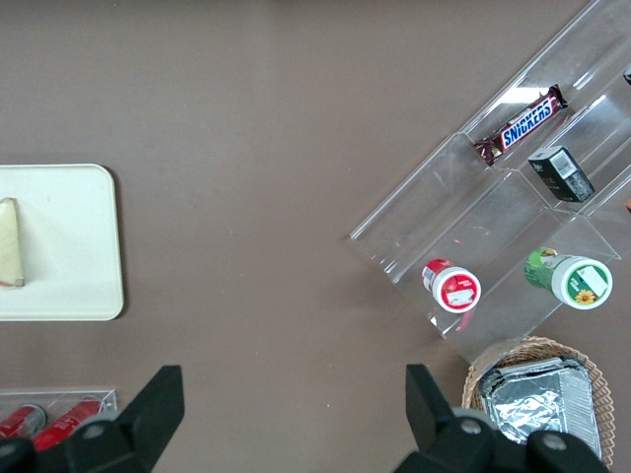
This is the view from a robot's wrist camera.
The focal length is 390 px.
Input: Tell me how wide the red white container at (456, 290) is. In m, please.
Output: 0.046
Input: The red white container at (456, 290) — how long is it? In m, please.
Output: 0.076
